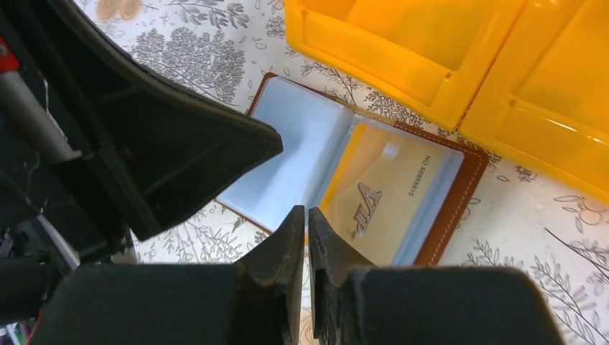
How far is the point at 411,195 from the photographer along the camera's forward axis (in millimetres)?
177

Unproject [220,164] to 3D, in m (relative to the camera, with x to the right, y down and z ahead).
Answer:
(-0.044, -0.006, 0.156)

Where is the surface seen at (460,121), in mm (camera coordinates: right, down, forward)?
(75, -27, 152)

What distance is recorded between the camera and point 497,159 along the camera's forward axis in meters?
0.17

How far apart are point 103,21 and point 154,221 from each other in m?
0.33

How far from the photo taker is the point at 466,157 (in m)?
0.17

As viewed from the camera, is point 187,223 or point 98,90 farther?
point 187,223

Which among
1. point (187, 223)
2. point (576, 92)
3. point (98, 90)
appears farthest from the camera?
point (187, 223)

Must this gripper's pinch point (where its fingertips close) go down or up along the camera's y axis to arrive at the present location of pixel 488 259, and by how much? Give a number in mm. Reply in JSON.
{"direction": "down", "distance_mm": 27}

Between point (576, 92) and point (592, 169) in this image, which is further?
point (576, 92)

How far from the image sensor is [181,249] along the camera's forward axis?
0.26 m

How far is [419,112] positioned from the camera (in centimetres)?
16.5

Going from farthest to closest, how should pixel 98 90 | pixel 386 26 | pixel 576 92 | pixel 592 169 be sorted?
pixel 386 26 → pixel 576 92 → pixel 592 169 → pixel 98 90

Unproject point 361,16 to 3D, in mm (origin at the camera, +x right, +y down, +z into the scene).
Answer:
(37, -110, 214)

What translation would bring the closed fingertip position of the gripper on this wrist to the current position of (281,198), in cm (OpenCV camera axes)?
(-1.6, -0.4, 5.6)

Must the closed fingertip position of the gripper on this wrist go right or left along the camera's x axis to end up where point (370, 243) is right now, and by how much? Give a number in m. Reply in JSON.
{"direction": "right", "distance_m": 0.038}

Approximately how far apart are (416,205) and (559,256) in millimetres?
73

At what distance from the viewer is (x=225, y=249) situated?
23.8 cm

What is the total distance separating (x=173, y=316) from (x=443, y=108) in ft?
0.50

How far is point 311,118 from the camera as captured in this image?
20.2 cm

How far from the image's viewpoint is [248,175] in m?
0.21

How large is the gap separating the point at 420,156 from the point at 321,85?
88 millimetres

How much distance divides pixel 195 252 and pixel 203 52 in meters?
0.17

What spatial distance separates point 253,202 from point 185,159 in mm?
81

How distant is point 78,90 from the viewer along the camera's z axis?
95 millimetres

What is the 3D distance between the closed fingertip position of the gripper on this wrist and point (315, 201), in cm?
5.3

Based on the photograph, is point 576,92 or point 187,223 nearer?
point 576,92
